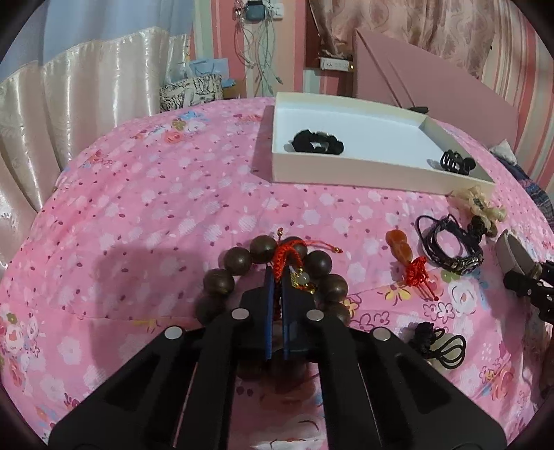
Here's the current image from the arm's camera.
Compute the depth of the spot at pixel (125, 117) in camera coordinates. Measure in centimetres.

40.7 cm

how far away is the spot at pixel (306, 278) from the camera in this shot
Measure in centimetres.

12.2 cm

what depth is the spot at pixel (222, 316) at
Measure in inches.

2.9 in

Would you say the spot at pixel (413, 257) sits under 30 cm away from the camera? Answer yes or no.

Yes

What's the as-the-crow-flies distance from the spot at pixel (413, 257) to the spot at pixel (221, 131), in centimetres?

28.8 cm

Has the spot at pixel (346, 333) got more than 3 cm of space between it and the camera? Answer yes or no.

Yes

